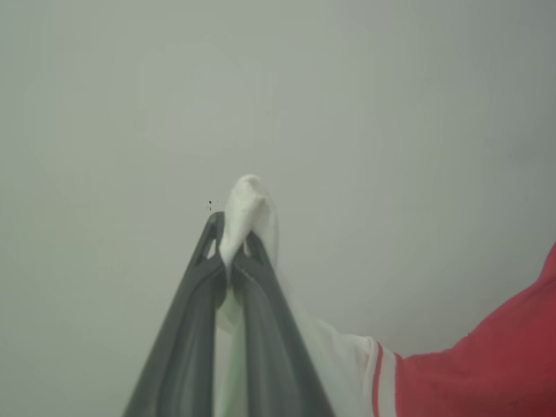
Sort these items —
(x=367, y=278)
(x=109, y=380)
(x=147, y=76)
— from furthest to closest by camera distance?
(x=367, y=278) > (x=147, y=76) > (x=109, y=380)

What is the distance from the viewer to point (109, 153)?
0.396 meters

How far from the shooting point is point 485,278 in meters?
0.541

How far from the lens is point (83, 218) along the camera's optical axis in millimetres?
380

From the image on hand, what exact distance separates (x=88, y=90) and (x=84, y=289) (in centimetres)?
29.3

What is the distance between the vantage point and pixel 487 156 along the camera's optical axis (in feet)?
1.904

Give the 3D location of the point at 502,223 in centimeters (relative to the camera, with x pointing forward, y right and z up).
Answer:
(57.0, 40.9, -2.7)

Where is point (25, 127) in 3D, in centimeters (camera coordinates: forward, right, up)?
(36.2, -36.5, 11.8)

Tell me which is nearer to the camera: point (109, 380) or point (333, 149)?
point (109, 380)

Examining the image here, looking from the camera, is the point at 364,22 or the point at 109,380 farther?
the point at 364,22

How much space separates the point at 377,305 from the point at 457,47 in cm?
49.4

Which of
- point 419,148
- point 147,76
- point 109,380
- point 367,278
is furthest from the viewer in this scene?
point 419,148

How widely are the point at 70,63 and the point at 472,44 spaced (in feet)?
2.301

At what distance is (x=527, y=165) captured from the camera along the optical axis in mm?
604

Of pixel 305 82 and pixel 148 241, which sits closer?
pixel 148 241

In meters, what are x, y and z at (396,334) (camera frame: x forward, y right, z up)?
(0.483, 0.186, -0.199)

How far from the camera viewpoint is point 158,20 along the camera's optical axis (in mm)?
407

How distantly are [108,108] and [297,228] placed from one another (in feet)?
1.129

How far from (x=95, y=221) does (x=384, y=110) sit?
51.0cm

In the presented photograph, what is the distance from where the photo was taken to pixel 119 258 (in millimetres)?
388

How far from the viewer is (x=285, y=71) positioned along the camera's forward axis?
47.7cm

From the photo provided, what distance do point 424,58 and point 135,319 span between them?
2.156 ft

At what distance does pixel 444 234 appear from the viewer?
0.534 m
